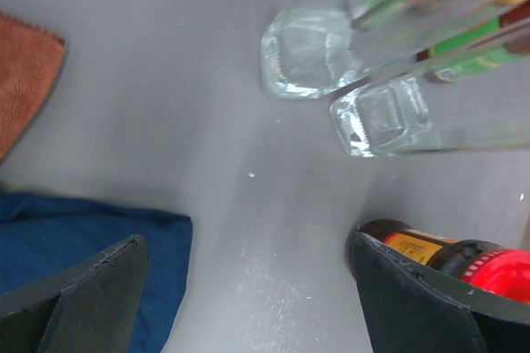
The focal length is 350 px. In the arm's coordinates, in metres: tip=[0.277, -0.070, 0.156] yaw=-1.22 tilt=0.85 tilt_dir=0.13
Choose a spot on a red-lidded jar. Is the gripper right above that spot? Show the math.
Red-lidded jar: pixel (495, 268)
Going straight down, the gripper lands at: (208, 213)
Gap right in the image ≈ 0.136 m
Gap up in the image ≈ -0.022 m
Image right, in the arm's axes = (cos(yaw), sin(yaw)) = (cos(-1.22), sin(-1.22)) = (0.344, -0.939)
Image up, in the arm's axes = (-sin(yaw), cos(yaw)) = (0.939, 0.344)
Move = gap right × image right + gap up × image up = 0.136 × (0.344, -0.939) + (-0.022) × (0.939, 0.344) = (0.026, -0.135) m
New position = tip + move = (0.277, -0.070) + (0.026, -0.135) = (0.303, -0.205) m
Distance to move = √(0.026² + (-0.135)²) = 0.137 m
Lined up (within 0.02 m)? 0.137 ≥ 0.02, so no
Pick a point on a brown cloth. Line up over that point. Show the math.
Brown cloth: pixel (7, 60)
Going straight down, the gripper lands at: (208, 213)
Gap right in the image ≈ -0.135 m
Gap up in the image ≈ 0.107 m
Image right, in the arm's axes = (cos(yaw), sin(yaw)) = (cos(-1.22), sin(-1.22)) = (0.344, -0.939)
Image up, in the arm's axes = (-sin(yaw), cos(yaw)) = (0.939, 0.344)
Move = gap right × image right + gap up × image up = -0.135 × (0.344, -0.939) + 0.107 × (0.939, 0.344) = (0.054, 0.164) m
New position = tip + move = (0.277, -0.070) + (0.054, 0.164) = (0.331, 0.094) m
Distance to move = √(0.054² + 0.164²) = 0.173 m
Already lined up (within 0.02 m)? 0.173 ≥ 0.02, so no
